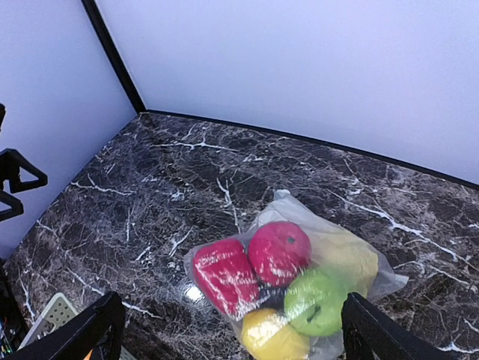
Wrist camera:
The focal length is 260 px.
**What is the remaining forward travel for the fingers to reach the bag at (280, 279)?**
Approximately 12.4 cm.

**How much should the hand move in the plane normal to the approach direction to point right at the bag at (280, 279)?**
5.0 cm right, then 11.7 cm down.

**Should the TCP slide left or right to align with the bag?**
Right.

